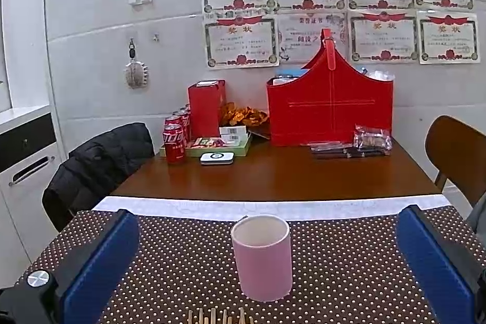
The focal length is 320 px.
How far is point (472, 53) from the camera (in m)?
1.099
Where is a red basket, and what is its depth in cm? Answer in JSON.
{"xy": [322, 105], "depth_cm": 100.5}
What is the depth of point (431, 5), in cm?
107.1
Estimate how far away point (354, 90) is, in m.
0.978
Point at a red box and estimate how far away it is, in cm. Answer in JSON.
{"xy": [207, 100], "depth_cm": 109.8}
